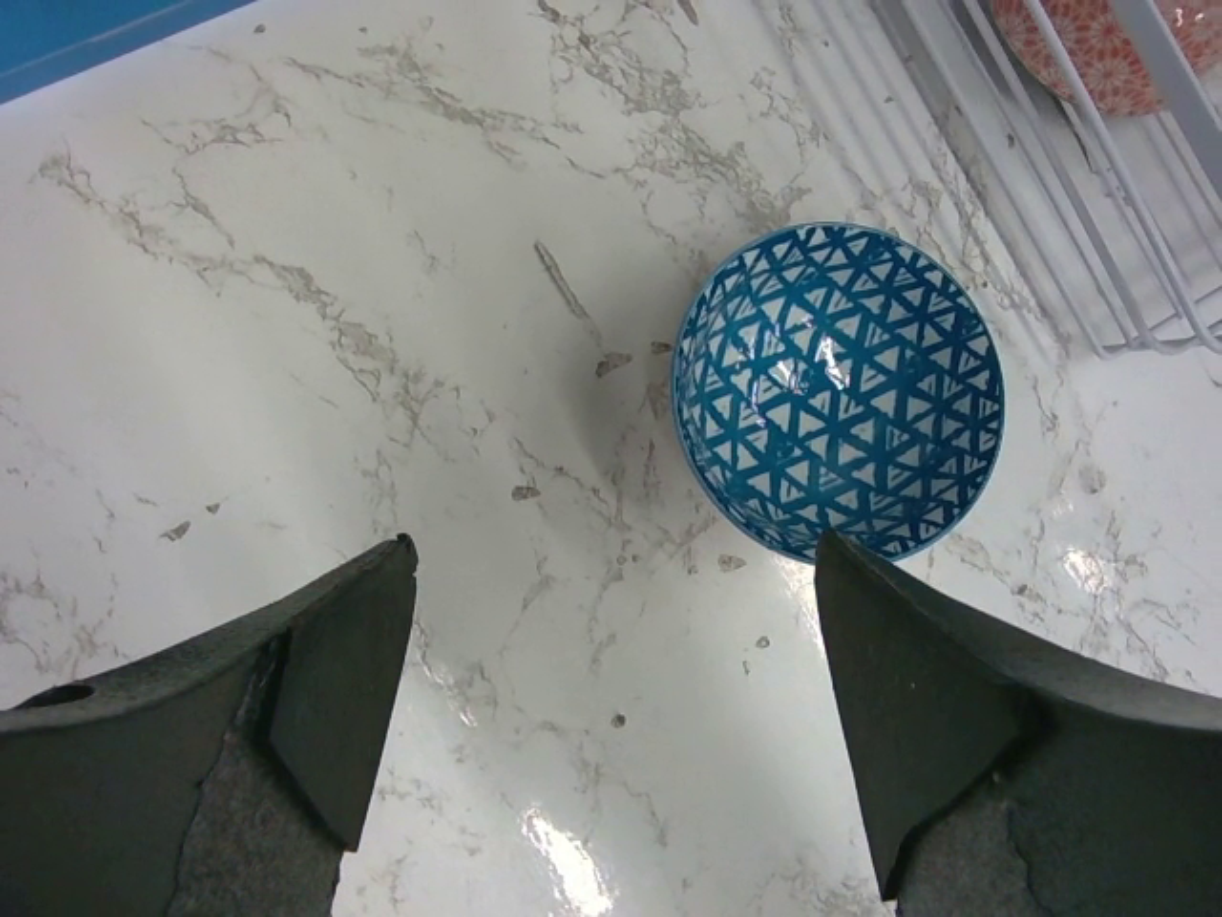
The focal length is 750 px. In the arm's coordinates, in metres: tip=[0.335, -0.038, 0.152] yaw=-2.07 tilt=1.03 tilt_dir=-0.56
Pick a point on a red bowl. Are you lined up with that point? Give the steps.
Red bowl: at (1110, 65)
Going straight down, the gripper lands at: (582, 563)
Offset right in the image ≈ 0.187 m
Offset up in the image ≈ 0.179 m
Image right, in the arm's axes = (cos(yaw), sin(yaw)) = (cos(-2.07), sin(-2.07)) = (-0.479, -0.878)
Image up, in the arm's axes = (-sin(yaw), cos(yaw)) = (0.878, -0.479)
Move = offset right × image right + offset up × image up = 0.187 × (-0.479, -0.878) + 0.179 × (0.878, -0.479) = (0.068, -0.250) m
Target = tip + move = (0.335, -0.038) + (0.068, -0.250) = (0.403, -0.288) m
Distance to move = √(0.068² + (-0.250)²) = 0.259 m
Lined up (within 0.02 m)? 0.259 ≥ 0.02, so no
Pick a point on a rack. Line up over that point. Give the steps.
Rack: at (1104, 205)
Going straight down, the gripper lands at: (582, 563)
Offset right in the image ≈ 0.236 m
Offset up in the image ≈ 0.162 m
Image right, in the arm's axes = (cos(yaw), sin(yaw)) = (cos(-2.07), sin(-2.07)) = (-0.479, -0.878)
Image up, in the arm's axes = (-sin(yaw), cos(yaw)) = (0.878, -0.479)
Move = offset right × image right + offset up × image up = 0.236 × (-0.479, -0.878) + 0.162 × (0.878, -0.479) = (0.029, -0.285) m
Target = tip + move = (0.335, -0.038) + (0.029, -0.285) = (0.364, -0.323) m
Distance to move = √(0.029² + (-0.285)²) = 0.286 m
Lined up to begin with (within 0.02 m)? 0.286 ≥ 0.02, so no
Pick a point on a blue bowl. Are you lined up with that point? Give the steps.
Blue bowl: at (837, 371)
Going straight down, the gripper lands at: (582, 563)
Offset right in the image ≈ 0.100 m
Offset up in the image ≈ 0.076 m
Image right, in the arm's axes = (cos(yaw), sin(yaw)) = (cos(-2.07), sin(-2.07)) = (-0.479, -0.878)
Image up, in the arm's axes = (-sin(yaw), cos(yaw)) = (0.878, -0.479)
Move = offset right × image right + offset up × image up = 0.100 × (-0.479, -0.878) + 0.076 × (0.878, -0.479) = (0.019, -0.124) m
Target = tip + move = (0.335, -0.038) + (0.019, -0.124) = (0.354, -0.162) m
Distance to move = √(0.019² + (-0.124)²) = 0.125 m
Lined up (within 0.02 m)? 0.125 ≥ 0.02, so no
